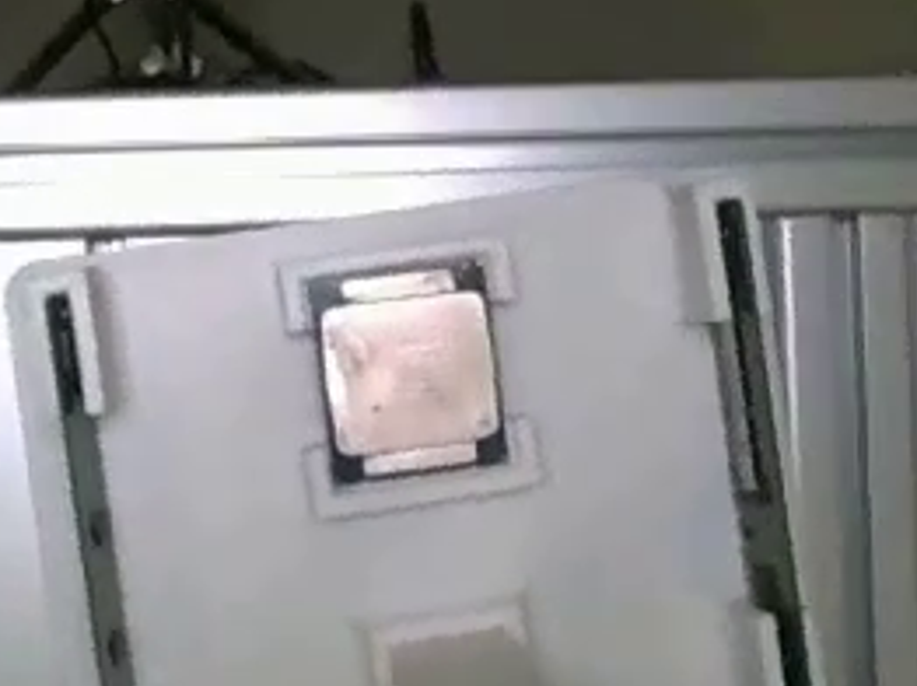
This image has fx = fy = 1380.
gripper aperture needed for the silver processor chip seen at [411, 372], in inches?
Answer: roughly 1.7 inches
